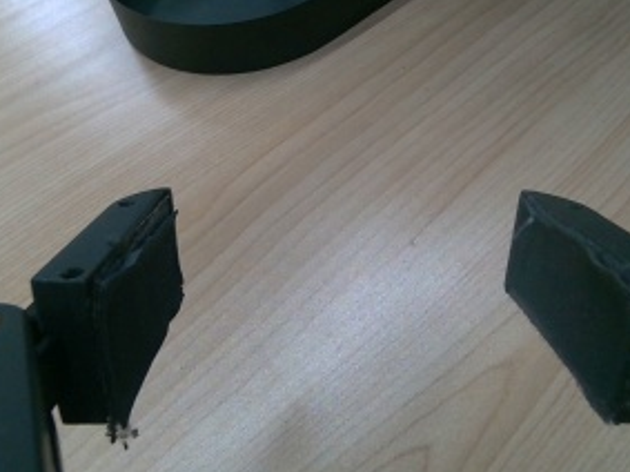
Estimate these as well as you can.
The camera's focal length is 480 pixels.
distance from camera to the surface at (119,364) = 8.0 cm.
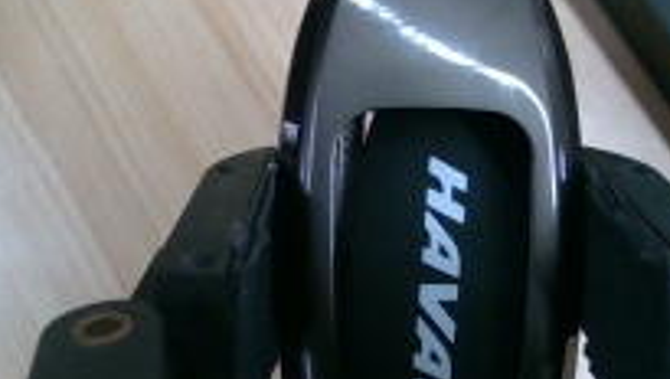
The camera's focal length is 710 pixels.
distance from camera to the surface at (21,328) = 23.0 cm.
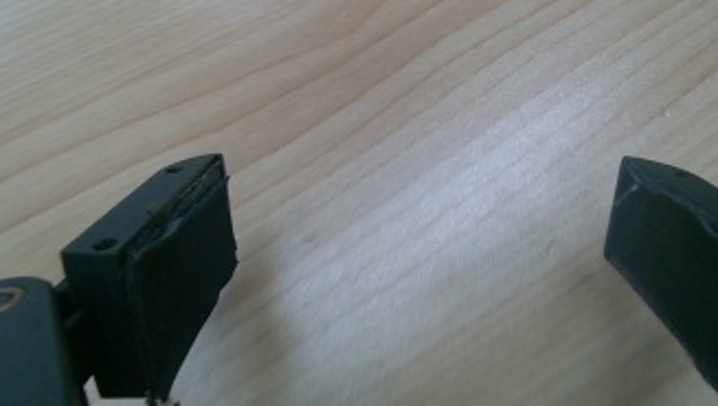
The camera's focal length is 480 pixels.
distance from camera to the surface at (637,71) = 12.4 cm.
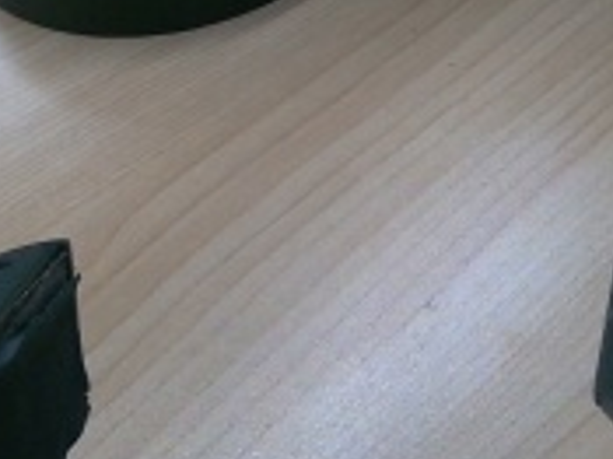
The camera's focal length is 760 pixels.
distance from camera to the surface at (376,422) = 16.9 cm.
